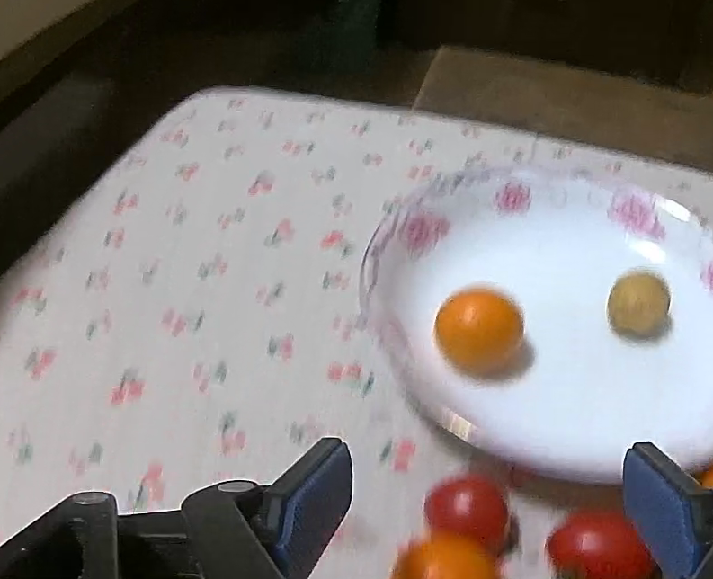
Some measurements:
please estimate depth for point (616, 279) 0.31m
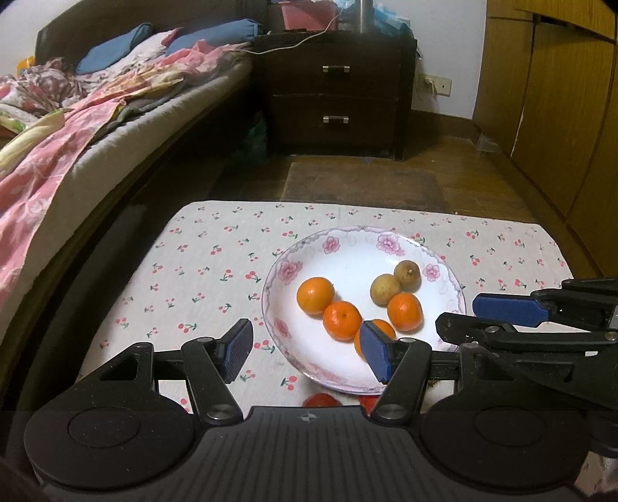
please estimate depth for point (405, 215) 0.37m
